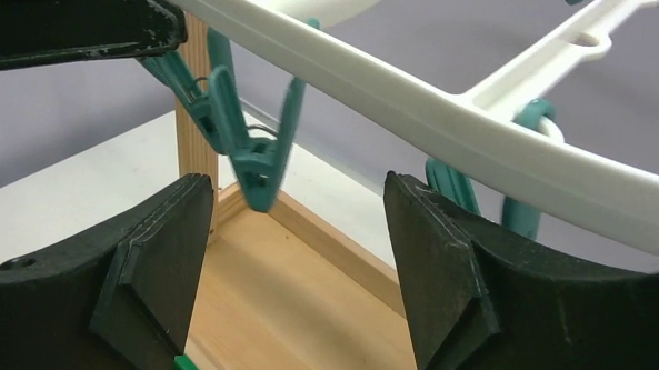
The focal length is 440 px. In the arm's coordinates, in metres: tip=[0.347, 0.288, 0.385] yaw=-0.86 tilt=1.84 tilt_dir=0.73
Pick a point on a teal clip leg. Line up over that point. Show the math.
Teal clip leg: at (519, 218)
Where the gripper would land: (292, 177)
Error right in the image ≈ 0.053 m
Error up in the image ≈ -0.040 m
Image right, in the arm's axes = (cos(yaw), sin(yaw)) = (cos(-0.86), sin(-0.86)) = (0.652, -0.758)
Image up, in the arm's axes = (-sin(yaw), cos(yaw)) = (0.758, 0.652)
Move = error right · image right + error up · image up = 0.053 · (0.652, -0.758) + (-0.040) · (0.758, 0.652) = (0.004, -0.066) m
New position = tip + move = (0.347, 0.288) + (0.004, -0.066) = (0.351, 0.222) m
Distance to move = √(0.004² + (-0.066)²) = 0.066 m
Lined up to begin with (within 0.02 m)? 0.066 ≥ 0.02, so no
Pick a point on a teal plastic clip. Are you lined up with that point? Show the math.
Teal plastic clip: at (267, 163)
Where the gripper would land: (292, 177)
Error right in the image ≈ -0.009 m
Error up in the image ≈ 0.008 m
Image right, in the arm's axes = (cos(yaw), sin(yaw)) = (cos(-0.86), sin(-0.86)) = (0.652, -0.758)
Image up, in the arm's axes = (-sin(yaw), cos(yaw)) = (0.758, 0.652)
Move = error right · image right + error up · image up = -0.009 · (0.652, -0.758) + 0.008 · (0.758, 0.652) = (0.000, 0.012) m
New position = tip + move = (0.347, 0.288) + (0.000, 0.012) = (0.347, 0.300) m
Distance to move = √(0.000² + 0.012²) = 0.012 m
Lined up (within 0.02 m)? 0.012 < 0.02, so yes
